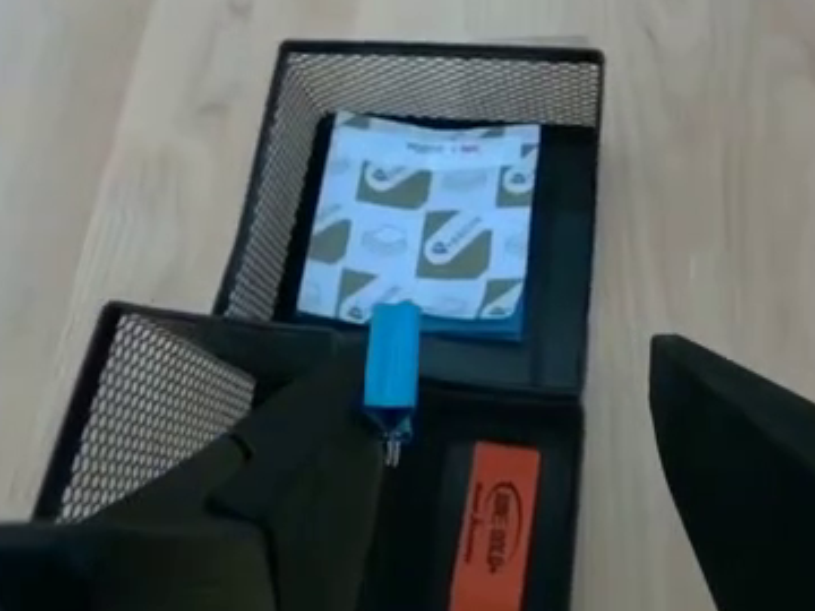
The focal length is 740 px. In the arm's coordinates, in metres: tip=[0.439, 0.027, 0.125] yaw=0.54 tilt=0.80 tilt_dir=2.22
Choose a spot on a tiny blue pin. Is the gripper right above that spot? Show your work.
Tiny blue pin: pixel (395, 329)
Going straight down, the gripper lands at: (525, 467)
Offset right in the picture ≈ -0.014 m
Offset up in the picture ≈ -0.001 m
Picture right, in the arm's axes = (cos(yaw), sin(yaw)) = (cos(0.54), sin(0.54)) = (0.858, 0.514)
Picture up, in the arm's axes = (-sin(yaw), cos(yaw)) = (-0.514, 0.858)
Move = offset right × picture right + offset up × picture up = -0.014 × (0.858, 0.514) + (-0.001) × (-0.514, 0.858) = (-0.011, -0.008) m
Goal = tip + move = (0.439, 0.027) + (-0.011, -0.008) = (0.428, 0.019) m
Length of the move = √((-0.011)² + (-0.008)²) = 0.014 m
Lined up (within 0.02 m)? 0.014 < 0.02, so yes
